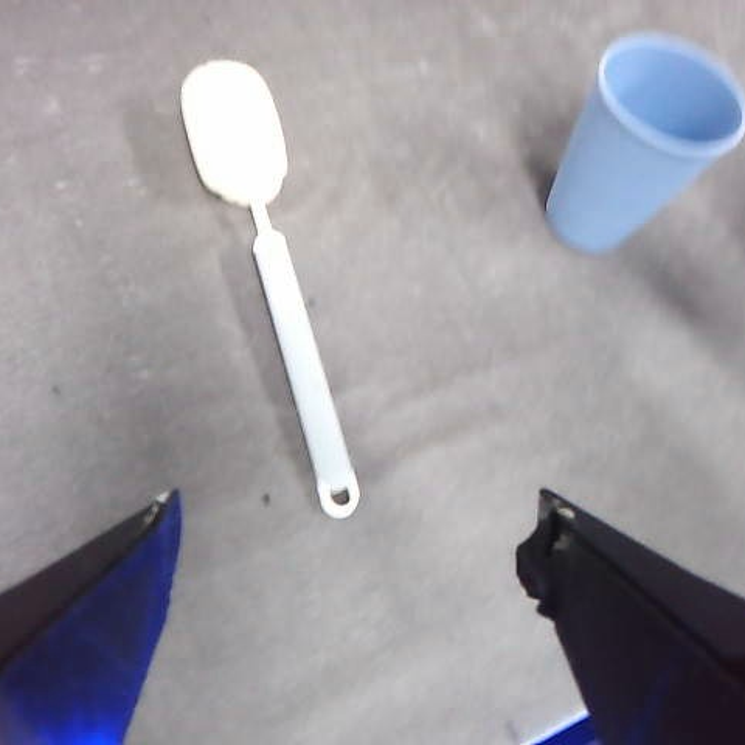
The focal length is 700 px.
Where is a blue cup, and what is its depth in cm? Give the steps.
Pixel: (665, 109)
Edges: (592, 93), (676, 192)
Size in pixels = √((676 − 592)² + (192 − 93)²) = 130 px
Actual size ≈ 7.1 cm
Depth = focal length × actual size ÷ size in pixels = 700 × 7.1 ÷ 130 = 38.2 cm
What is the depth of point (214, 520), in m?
0.351
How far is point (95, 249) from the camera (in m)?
0.410
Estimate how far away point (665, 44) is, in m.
0.393
